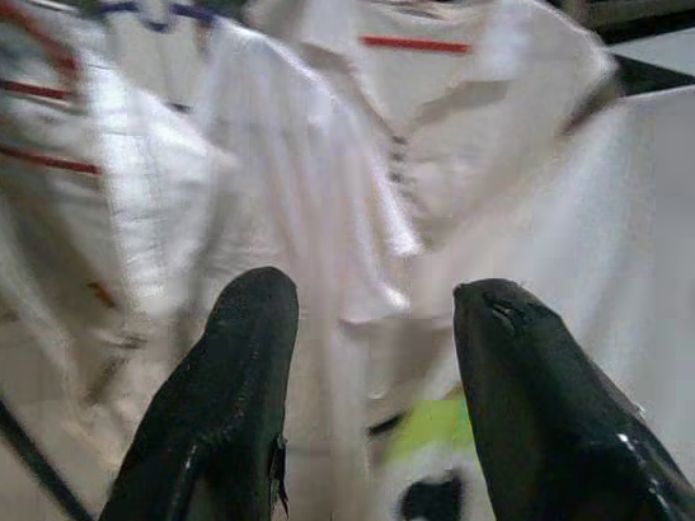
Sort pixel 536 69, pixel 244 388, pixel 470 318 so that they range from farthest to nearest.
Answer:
pixel 536 69 > pixel 470 318 > pixel 244 388

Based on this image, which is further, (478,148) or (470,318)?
(478,148)

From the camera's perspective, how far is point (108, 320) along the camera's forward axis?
557 millimetres

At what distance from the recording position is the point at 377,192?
384 mm

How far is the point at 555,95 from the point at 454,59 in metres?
0.10

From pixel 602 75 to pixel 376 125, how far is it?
0.21 meters

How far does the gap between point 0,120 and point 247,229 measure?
0.20 m

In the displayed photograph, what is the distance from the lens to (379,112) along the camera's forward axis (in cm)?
51.8

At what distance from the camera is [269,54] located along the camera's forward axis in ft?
1.17

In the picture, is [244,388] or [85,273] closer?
[244,388]

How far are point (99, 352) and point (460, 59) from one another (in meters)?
0.46

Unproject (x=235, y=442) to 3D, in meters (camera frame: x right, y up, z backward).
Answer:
(-0.013, -0.021, -0.060)

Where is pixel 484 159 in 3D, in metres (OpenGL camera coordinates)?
(0.138, 0.101, -0.521)

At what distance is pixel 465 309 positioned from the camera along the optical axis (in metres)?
0.10

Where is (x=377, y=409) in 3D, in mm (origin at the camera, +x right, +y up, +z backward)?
(33, -163, -562)

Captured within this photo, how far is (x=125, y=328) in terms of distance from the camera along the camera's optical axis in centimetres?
56.1

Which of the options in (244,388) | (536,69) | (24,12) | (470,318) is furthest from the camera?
(536,69)

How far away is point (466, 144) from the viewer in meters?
0.52

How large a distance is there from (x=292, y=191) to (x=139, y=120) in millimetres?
120

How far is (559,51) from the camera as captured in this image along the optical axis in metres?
0.45

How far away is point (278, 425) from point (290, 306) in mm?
22

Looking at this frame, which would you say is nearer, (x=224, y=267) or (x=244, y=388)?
(x=244, y=388)

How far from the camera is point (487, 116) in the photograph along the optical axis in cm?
49.4
